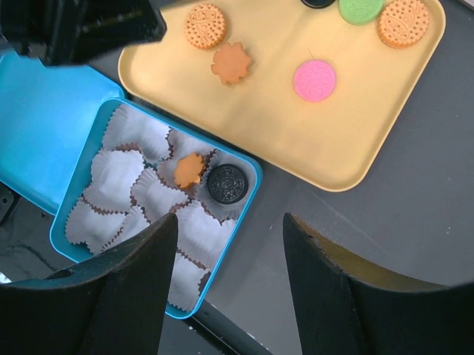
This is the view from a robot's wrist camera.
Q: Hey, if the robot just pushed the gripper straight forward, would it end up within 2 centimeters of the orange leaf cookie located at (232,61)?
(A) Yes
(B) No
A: (B) No
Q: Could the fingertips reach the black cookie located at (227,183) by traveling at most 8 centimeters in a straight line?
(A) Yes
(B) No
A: (B) No
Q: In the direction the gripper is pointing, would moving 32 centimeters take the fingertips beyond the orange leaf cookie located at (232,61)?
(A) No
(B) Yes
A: (B) Yes
